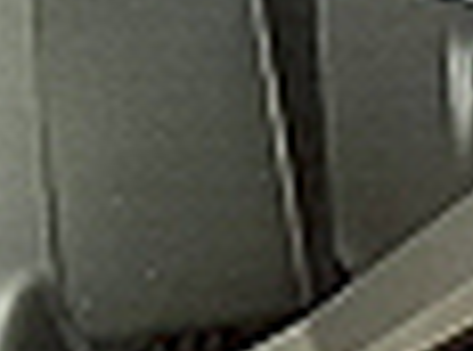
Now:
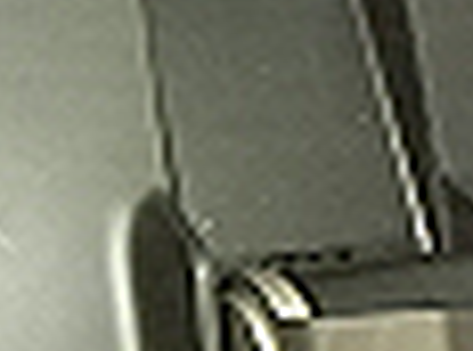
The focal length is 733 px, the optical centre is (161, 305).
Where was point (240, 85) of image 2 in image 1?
[135, 130]
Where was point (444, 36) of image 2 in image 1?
[353, 101]
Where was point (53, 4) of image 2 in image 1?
out of view
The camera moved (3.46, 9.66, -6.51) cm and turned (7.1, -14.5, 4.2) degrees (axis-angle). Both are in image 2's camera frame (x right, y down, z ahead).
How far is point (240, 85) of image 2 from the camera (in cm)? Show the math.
Same point in image 1: (135, 130)
Lens distortion: small
Corrected for the turn = (135, 130) rotated by (-7.1, 14.5, -4.2) degrees = (312, 217)
Parallax in y = 217 - 85 = 132 px
Pixels from centre = 217 - 305 = -88 px
Depth = (focal length * move down - pixels from centre * move ahead) / parallax = (733 * 9.66 - (-88) * (-6.51)) / 132 = (7080.78 - 572.88) / 132 = 6507.9 / 132 = 49.3 cm
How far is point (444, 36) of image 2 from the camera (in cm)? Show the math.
Same point in image 1: (353, 101)
Lens distortion: small
Corrected for the turn = (353, 101) rotated by (-7.1, 14.5, -4.2) degrees = (547, 159)
Parallax in y = 159 - 36 = 123 px
Pixels from centre = 159 - 305 = -146 px
Depth = (focal length * move down - pixels from centre * move ahead) / parallax = (733 * 9.66 - (-146) * (-6.51)) / 123 = (7080.78 - 950.46) / 123 = 6130.32 / 123 = 49.8 cm
